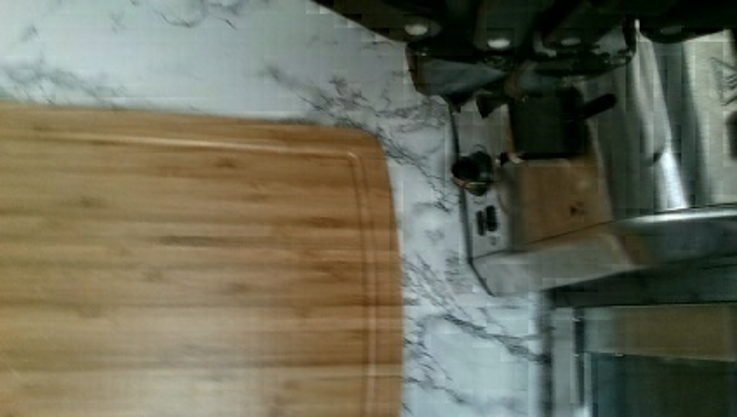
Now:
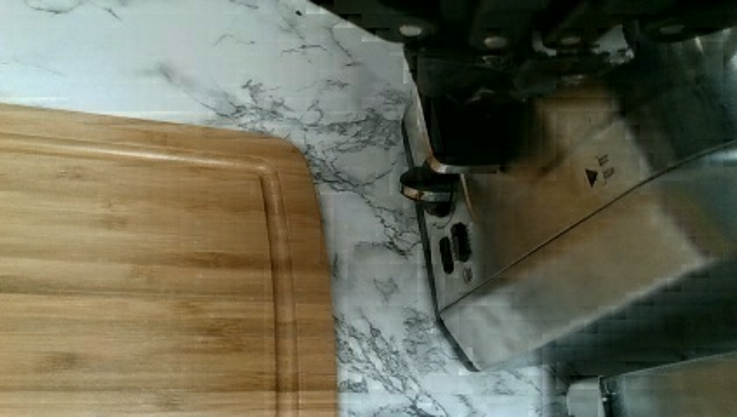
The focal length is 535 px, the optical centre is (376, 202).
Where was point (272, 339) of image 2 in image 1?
[361, 274]
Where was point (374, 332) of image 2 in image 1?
[425, 267]
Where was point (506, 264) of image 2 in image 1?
[517, 242]
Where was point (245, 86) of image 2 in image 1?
[332, 81]
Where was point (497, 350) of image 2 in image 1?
[508, 288]
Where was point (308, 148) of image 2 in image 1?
[379, 130]
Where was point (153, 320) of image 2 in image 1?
[288, 262]
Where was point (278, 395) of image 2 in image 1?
[367, 308]
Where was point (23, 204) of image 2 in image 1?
[199, 186]
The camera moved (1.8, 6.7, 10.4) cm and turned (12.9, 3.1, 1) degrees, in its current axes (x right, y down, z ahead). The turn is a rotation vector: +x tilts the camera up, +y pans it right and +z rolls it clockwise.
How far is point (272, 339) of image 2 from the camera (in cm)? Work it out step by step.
In image 1: (361, 274)
Lens distortion: small
Without the rotation = (361, 274) rotated by (-12.9, -3.1, -1) degrees = (333, 404)
Shift in y = 404 - 339 = 65 px
Pixels from centre = 404 - 202 = 202 px
Depth = (focal length * move down - pixels from centre * move ahead) / shift = (535 * 6.7 - 202 * 10.4) / 65 = (3584.5 - 2100.8) / 65 = 1483.7 / 65 = 22.8 cm
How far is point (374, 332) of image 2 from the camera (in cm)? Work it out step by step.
In image 1: (425, 267)
Lens distortion: small
Without the rotation = (425, 267) rotated by (-12.9, -3.1, -1) degrees = (400, 394)
Shift in y = 394 - 332 = 62 px
Pixels from centre = 394 - 202 = 192 px
Depth = (focal length * move down - pixels from centre * move ahead) / shift = (535 * 6.7 - 192 * 10.4) / 62 = (3584.5 - 1996.8) / 62 = 1587.7 / 62 = 25.6 cm
